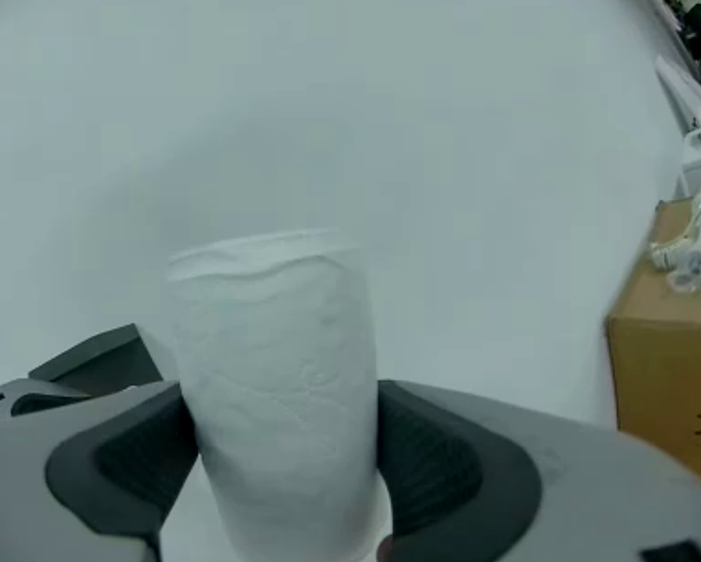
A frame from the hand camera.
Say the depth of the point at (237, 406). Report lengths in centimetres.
I'd estimate 6.8 centimeters.
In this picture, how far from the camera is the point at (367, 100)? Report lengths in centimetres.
Close to 38.2 centimeters.
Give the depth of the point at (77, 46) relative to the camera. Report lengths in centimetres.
Estimated at 23.2 centimeters.
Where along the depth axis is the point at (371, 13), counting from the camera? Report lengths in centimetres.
Its depth is about 39.2 centimeters.
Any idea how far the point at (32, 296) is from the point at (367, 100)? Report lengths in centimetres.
Around 59.4 centimeters, point to point.
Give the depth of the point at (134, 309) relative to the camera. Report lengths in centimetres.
About 28.7 centimeters.
